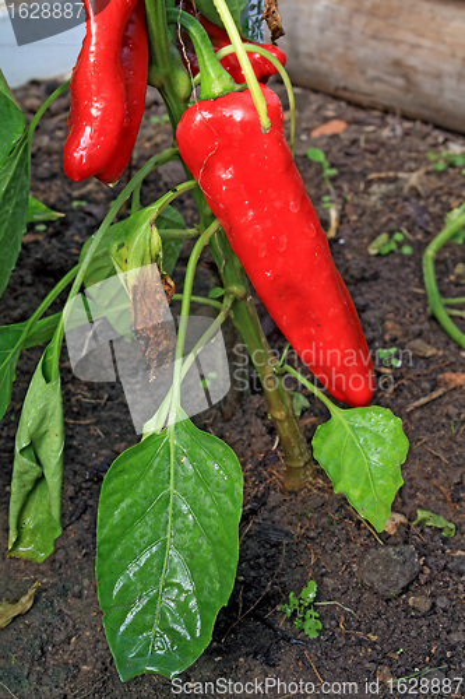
[INFO] width of the wilted leaf at 37,466: 21 millimeters
[INFO] the small pebble in soil at 390,569 real width: 24 millimeters
[INFO] the green leaf at 166,548 width: 60 millimeters
[INFO] depth of the pepper stem at 263,365: 546 millimeters
[INFO] lens-to-small pebble in soil at 390,569 distance: 561 millimeters
[INFO] the green leaf at 166,548 to the wilted leaf at 37,466 straight line: 72 millimeters
